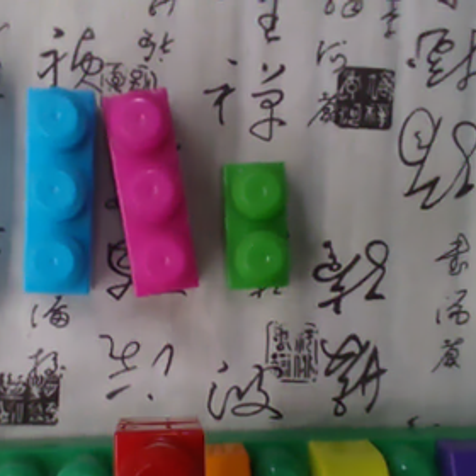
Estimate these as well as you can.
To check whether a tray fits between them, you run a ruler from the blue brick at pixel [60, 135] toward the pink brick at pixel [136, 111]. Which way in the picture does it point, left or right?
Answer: right
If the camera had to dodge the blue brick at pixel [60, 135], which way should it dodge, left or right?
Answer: right
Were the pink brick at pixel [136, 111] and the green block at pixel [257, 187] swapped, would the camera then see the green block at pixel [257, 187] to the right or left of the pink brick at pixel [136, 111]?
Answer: left
